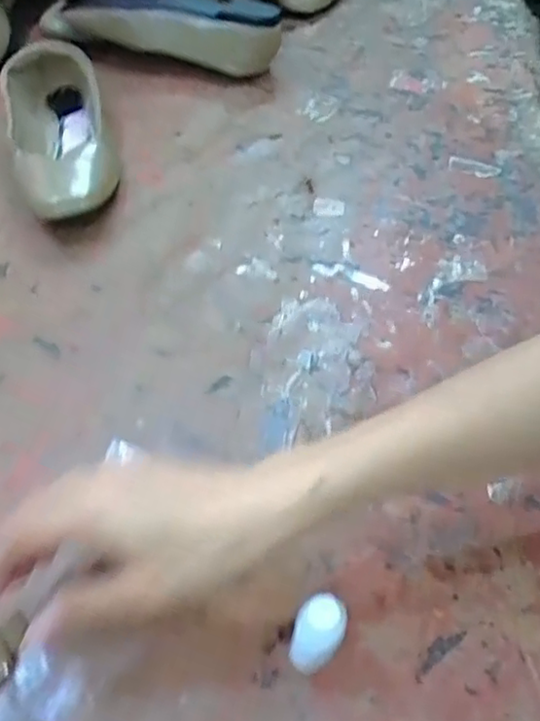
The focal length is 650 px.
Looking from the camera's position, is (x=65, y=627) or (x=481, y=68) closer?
(x=65, y=627)

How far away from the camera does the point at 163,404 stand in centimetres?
45.0

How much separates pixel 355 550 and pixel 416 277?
22.7 centimetres

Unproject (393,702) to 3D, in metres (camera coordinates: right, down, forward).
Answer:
(0.062, 0.168, 0.330)

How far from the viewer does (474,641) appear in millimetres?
341

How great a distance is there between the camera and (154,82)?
726mm

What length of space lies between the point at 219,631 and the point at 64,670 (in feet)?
0.255

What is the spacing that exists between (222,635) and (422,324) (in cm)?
24.9

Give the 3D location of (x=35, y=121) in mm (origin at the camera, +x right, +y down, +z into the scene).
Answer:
(-226, -234, 641)

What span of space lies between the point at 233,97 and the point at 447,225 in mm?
296

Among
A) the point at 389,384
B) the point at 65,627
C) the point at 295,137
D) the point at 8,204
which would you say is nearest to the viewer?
the point at 65,627

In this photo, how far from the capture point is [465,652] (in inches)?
13.35

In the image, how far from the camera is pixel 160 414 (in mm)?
446

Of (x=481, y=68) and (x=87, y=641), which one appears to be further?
(x=481, y=68)

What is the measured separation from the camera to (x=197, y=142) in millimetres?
631

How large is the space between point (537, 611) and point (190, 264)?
1.162ft

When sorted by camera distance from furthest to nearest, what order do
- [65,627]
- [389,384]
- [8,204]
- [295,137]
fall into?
[295,137] > [8,204] > [389,384] > [65,627]

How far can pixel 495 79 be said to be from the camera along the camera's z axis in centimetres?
67.5

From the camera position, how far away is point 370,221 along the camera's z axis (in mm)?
544

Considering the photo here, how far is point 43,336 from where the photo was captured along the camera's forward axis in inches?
19.47

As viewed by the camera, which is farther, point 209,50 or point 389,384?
point 209,50

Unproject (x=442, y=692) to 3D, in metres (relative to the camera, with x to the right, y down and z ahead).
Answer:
(0.086, 0.164, 0.330)

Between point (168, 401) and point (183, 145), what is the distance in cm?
30.1
